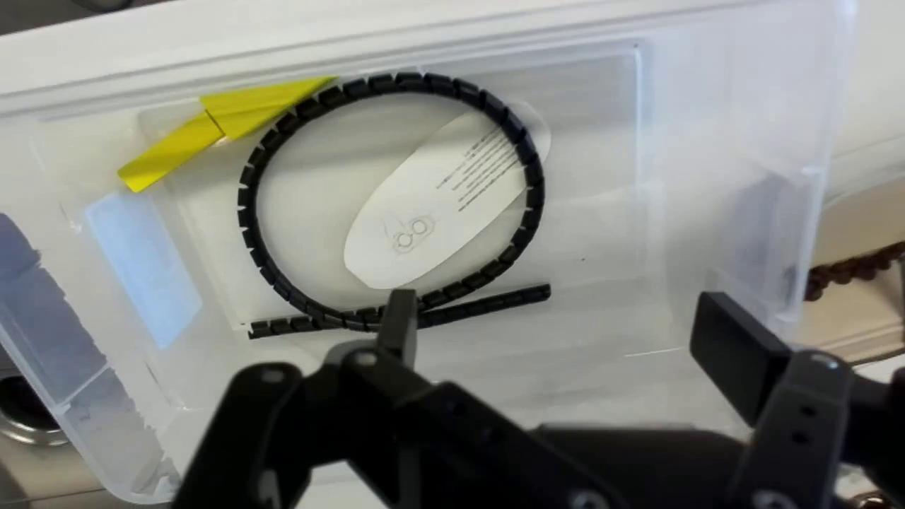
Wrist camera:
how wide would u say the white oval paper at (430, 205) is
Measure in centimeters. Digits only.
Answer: 6.2
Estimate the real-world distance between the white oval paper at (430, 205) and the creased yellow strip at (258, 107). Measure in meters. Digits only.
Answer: 0.107
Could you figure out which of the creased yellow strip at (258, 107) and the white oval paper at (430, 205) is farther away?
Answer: white oval paper
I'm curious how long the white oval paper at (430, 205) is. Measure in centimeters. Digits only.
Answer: 12.6
